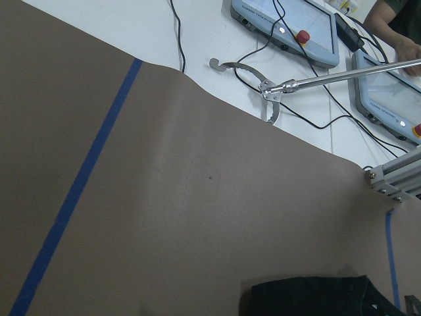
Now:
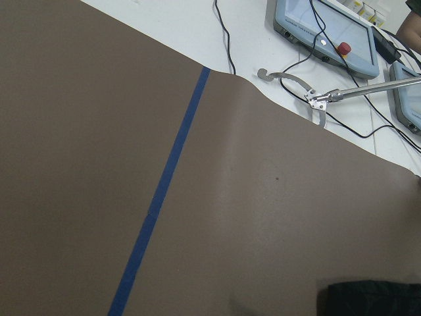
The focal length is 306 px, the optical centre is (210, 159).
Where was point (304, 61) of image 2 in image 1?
[262, 50]
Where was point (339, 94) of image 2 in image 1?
[294, 85]
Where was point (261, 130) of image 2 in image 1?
[196, 126]
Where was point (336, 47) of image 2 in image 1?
[295, 35]
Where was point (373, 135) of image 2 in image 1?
[330, 126]
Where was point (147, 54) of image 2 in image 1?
[68, 46]
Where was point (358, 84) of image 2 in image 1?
[317, 74]
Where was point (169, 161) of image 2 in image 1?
[85, 164]
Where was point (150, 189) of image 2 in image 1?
[60, 195]
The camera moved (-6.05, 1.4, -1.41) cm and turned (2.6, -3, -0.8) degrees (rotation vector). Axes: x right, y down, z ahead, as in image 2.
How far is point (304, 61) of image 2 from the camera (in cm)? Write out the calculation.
In image 1: (262, 50)
Lens distortion: small
With the camera's turn undone = (262, 50) rotated by (-2.6, 3, 0.8) degrees = (279, 65)
Shift in x = 279 - 304 = -25 px
Pixels from centre = 279 - 210 = 69 px
Depth = (focal length * move right - pixels from centre * move ahead) / shift = (306 * (-6.05) - 69 * (-1.41)) / (-25) = (-1851.3 - (-97.29)) / (-25) = -1754.01 / (-25) = 70.2 cm
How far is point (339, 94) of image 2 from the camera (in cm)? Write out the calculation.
In image 1: (294, 85)
Lens distortion: small
With the camera's turn undone = (294, 85) rotated by (-2.6, 3, 0.8) degrees = (312, 100)
Shift in x = 312 - 339 = -27 px
Pixels from centre = 312 - 210 = 102 px
Depth = (focal length * move right - pixels from centre * move ahead) / shift = (306 * (-6.05) - 102 * (-1.41)) / (-27) = (-1851.3 - (-143.82)) / (-27) = -1707.48 / (-27) = 63.2 cm
